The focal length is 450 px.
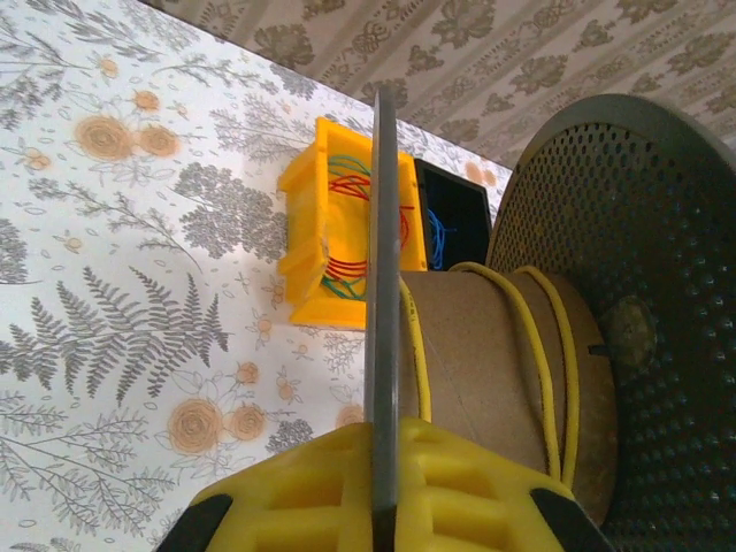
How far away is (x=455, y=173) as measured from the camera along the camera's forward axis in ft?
2.163

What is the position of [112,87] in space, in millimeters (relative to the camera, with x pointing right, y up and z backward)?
(-218, 159, -373)

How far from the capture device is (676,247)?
11.0 cm

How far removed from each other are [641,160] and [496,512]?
105mm

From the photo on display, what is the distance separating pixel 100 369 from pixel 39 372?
0.034 meters

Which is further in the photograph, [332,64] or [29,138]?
[332,64]

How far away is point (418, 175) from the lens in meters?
0.469

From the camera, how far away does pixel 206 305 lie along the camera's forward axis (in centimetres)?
36.9

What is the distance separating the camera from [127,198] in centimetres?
35.4

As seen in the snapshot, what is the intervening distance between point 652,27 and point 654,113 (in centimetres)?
51.0

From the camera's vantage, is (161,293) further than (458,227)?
No

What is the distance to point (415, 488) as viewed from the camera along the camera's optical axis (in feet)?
0.210

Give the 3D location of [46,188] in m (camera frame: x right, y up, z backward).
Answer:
(-0.235, 0.064, -0.320)

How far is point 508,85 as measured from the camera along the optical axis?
0.569 meters

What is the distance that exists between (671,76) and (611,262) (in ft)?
1.987

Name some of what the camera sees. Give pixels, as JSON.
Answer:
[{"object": "cardboard core", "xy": [495, 346]}, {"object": "yellow cable", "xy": [541, 358]}]

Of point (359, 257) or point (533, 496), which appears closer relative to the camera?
point (533, 496)

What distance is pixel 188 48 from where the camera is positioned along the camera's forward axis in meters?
0.431
